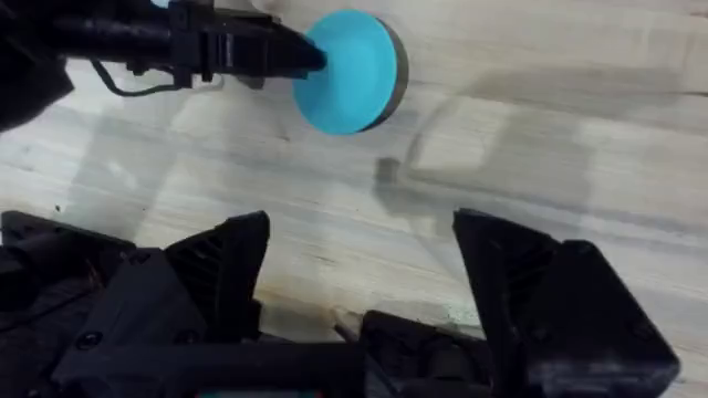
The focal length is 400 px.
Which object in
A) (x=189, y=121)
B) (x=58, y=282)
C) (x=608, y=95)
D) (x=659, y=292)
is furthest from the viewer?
(x=58, y=282)

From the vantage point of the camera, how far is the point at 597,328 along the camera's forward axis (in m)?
0.11

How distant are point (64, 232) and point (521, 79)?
559mm

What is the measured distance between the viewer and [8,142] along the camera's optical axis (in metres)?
0.52

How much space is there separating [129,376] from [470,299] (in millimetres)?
370

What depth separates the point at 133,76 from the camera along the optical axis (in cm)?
45.6

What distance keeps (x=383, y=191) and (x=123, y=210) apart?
327 millimetres

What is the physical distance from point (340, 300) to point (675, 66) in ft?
1.25

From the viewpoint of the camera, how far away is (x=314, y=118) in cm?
40.0

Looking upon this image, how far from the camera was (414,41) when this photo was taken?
38.0 centimetres

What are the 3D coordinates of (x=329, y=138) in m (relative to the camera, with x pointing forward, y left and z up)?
(0.419, 0.031, 0.057)

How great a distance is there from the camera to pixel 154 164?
47.4cm

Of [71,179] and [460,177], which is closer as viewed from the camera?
[460,177]

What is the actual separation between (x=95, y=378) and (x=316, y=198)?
0.34 meters

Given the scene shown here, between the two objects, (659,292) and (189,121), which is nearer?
(659,292)

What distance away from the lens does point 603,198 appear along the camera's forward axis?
1.213 feet

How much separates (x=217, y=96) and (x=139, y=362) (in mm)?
379

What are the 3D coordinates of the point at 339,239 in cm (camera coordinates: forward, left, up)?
(43.9, 2.1, -5.0)

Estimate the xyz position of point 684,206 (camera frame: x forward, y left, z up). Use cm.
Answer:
(35.6, -28.7, -1.1)

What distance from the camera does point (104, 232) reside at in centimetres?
51.3

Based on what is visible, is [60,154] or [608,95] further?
[60,154]

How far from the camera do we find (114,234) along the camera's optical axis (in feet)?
1.67

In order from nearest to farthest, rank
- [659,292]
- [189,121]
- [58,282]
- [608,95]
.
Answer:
[608,95]
[659,292]
[189,121]
[58,282]
